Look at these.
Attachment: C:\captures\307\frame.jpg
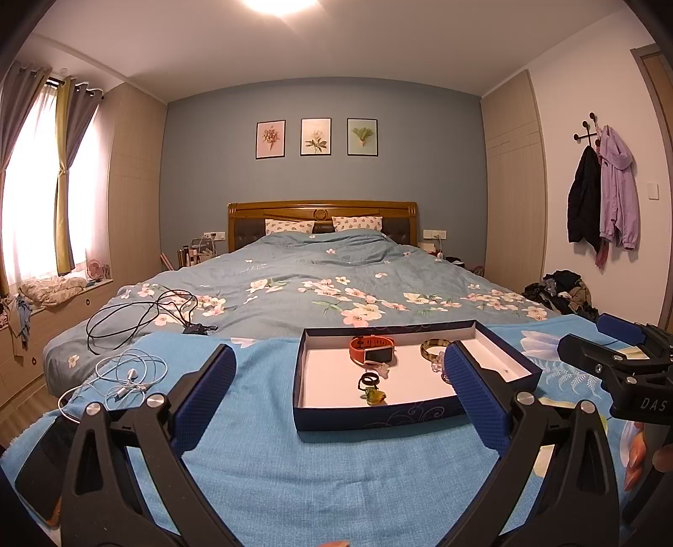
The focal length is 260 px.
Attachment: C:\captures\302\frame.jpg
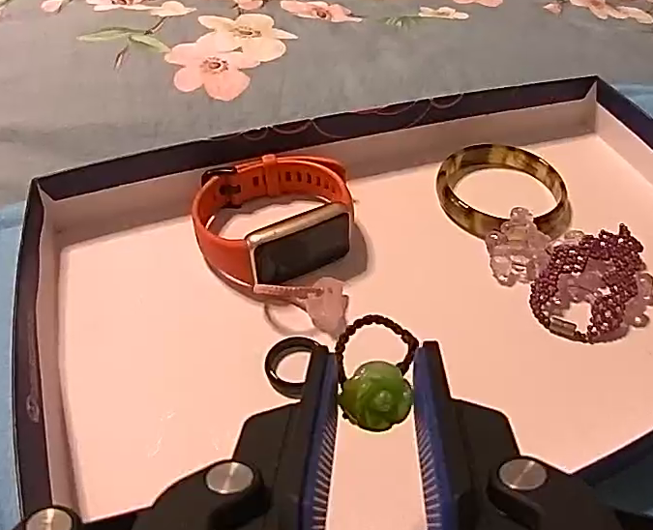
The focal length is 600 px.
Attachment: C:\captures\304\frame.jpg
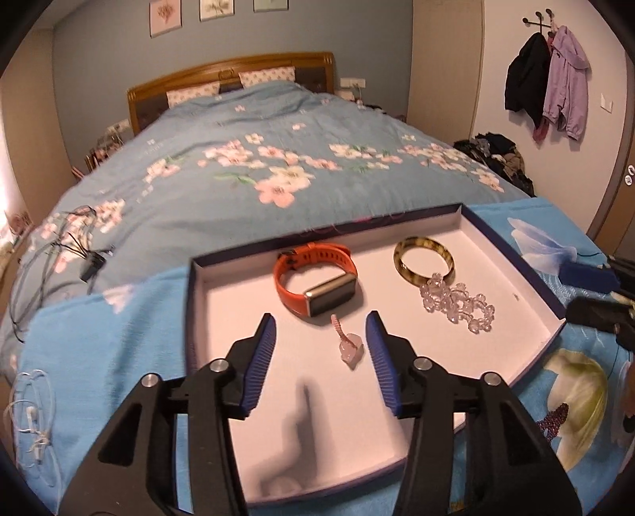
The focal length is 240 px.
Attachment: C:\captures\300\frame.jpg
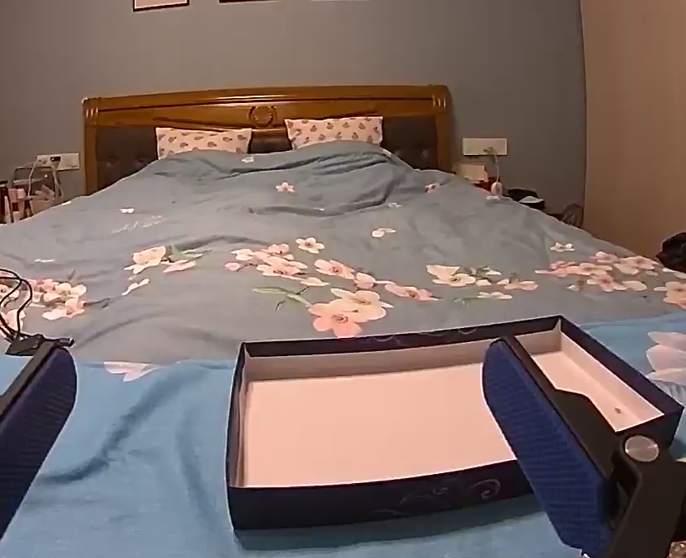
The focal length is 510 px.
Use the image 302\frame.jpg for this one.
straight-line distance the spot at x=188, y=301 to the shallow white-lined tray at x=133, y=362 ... 3.3cm
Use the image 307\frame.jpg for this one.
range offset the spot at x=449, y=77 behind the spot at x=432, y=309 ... 110.0cm
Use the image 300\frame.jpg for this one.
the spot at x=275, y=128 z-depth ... 224.5cm
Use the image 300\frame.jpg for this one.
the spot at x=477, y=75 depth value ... 238.8cm
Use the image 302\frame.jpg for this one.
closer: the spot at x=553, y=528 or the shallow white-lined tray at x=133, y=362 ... the spot at x=553, y=528
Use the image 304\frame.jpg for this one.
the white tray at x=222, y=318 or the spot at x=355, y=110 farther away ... the spot at x=355, y=110
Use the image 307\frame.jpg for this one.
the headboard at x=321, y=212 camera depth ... 231.8cm
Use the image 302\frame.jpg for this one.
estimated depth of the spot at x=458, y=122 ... 28.6cm
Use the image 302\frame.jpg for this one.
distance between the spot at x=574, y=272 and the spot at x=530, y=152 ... 8.3cm
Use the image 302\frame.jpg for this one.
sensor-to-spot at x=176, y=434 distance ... 18.8cm
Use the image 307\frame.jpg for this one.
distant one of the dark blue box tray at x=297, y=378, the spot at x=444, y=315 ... the spot at x=444, y=315
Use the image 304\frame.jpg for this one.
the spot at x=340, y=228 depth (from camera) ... 22.0cm
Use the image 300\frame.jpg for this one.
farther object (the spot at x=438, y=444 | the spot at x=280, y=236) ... the spot at x=280, y=236
